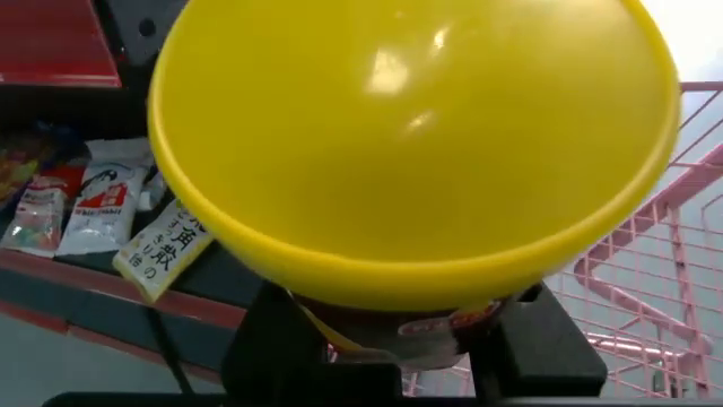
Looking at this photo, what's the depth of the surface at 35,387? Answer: I'd say 0.980 meters.
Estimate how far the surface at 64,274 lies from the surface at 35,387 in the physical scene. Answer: Just about 0.626 meters.
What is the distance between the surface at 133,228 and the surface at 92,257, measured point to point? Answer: About 0.076 meters apart.
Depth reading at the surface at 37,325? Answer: I'd estimate 1.055 meters.
